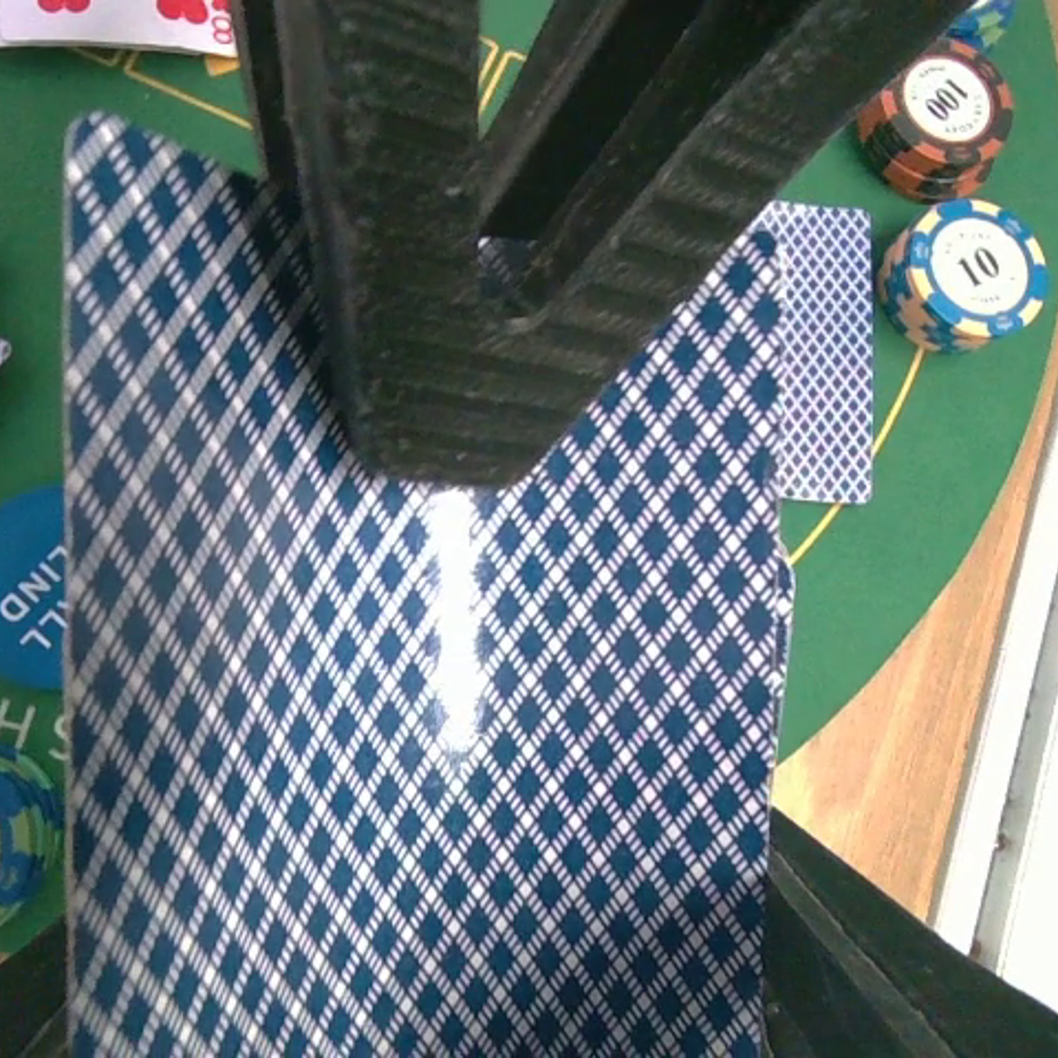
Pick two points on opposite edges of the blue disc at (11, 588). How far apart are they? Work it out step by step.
Actual size ≈ 4.2 cm
Edges: (11, 501), (11, 679)
Size in the image = 679 - 501 = 178 px
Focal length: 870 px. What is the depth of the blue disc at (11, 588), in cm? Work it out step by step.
Depth = focal length × actual size / size in the image = 870 × 4.2 / 178 = 20.5 cm
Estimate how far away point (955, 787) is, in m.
0.22
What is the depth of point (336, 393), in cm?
6.4
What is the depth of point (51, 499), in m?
0.20
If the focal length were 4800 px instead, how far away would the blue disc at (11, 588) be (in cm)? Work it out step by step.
Depth = focal length × actual size / size in the image = 4800 × 4.2 / 178 = 113.3 cm
